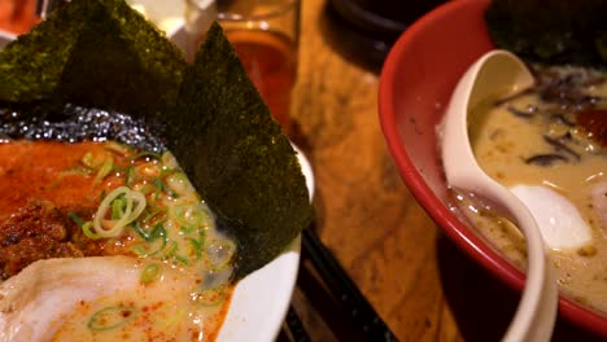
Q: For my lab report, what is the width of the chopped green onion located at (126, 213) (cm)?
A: 1.2 centimetres
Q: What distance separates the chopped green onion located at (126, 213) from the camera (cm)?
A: 33.1 centimetres
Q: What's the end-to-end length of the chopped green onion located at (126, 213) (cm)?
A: 2.1 centimetres
